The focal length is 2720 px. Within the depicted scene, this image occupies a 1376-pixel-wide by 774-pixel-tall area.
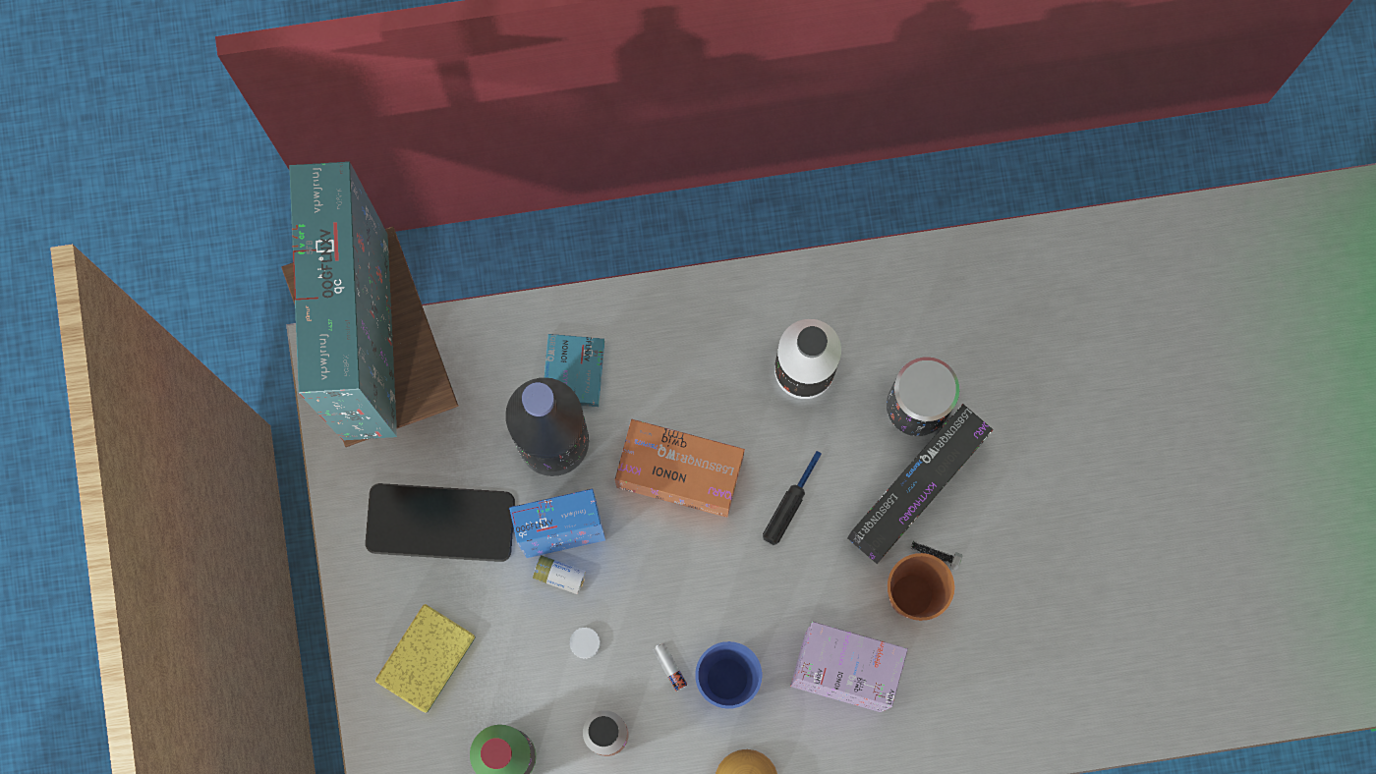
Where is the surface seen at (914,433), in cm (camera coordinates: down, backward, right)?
(4.9, -284.4, 23.7)

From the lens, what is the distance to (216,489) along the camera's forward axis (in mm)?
3050

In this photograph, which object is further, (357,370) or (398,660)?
(398,660)

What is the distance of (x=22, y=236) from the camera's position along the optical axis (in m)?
3.628

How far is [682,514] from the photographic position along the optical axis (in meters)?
2.853

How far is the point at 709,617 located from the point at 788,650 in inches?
3.54

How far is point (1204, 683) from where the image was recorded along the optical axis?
9.274 ft

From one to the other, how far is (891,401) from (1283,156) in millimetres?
1084

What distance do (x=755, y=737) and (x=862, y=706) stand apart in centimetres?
11.5

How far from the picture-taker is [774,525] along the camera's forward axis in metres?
2.834

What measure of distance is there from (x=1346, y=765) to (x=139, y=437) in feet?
5.613

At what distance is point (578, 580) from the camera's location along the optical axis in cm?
281.7

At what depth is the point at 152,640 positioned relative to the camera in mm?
2531

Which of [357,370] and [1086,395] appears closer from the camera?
[357,370]

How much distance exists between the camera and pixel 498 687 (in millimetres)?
2826

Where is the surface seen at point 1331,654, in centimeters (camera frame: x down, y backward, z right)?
(27.9, -283.1, 67.0)

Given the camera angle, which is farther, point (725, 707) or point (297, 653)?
point (297, 653)

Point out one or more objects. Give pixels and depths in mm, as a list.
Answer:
- can (922, 396): 2749 mm
- box (342, 302): 2326 mm
